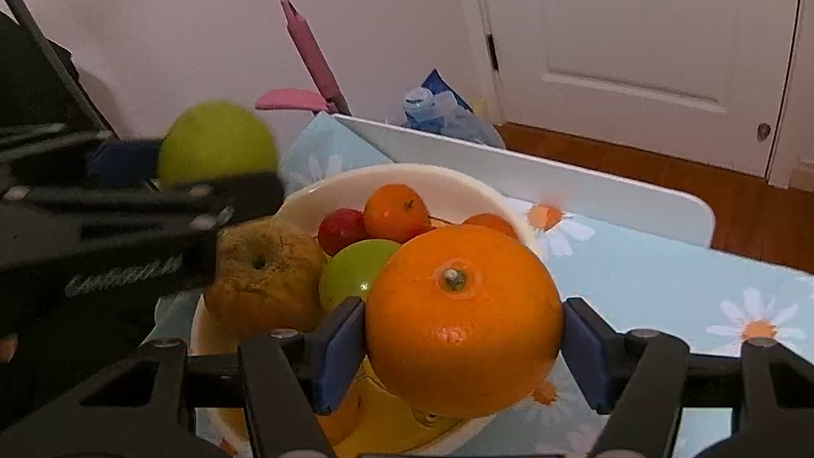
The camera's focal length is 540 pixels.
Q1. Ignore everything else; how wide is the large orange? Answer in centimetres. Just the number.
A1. 4.8

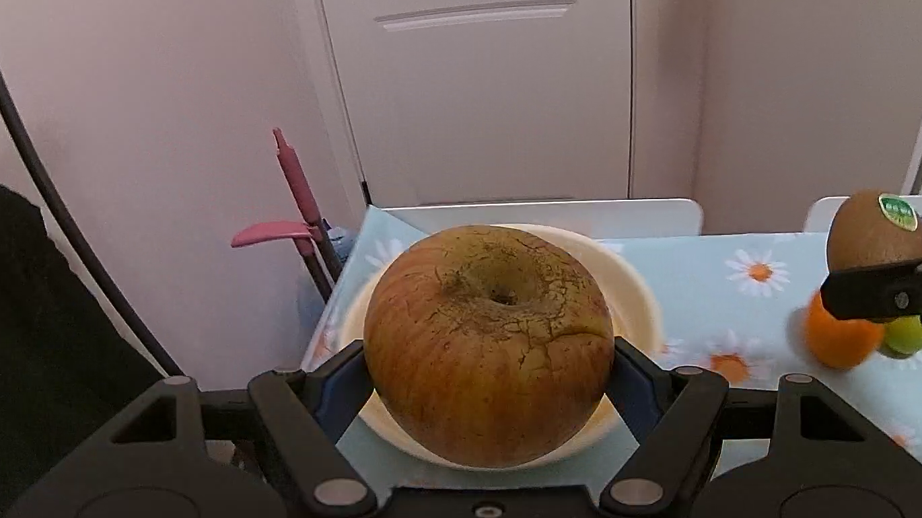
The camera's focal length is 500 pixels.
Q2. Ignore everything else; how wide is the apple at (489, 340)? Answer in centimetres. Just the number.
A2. 6.3

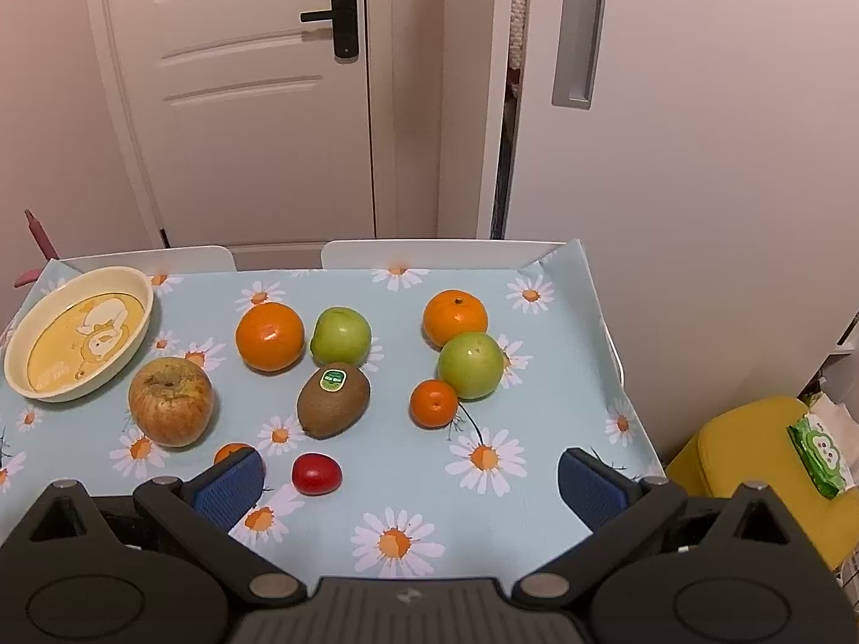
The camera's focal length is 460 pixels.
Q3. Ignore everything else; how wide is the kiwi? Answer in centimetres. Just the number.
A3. 6.4

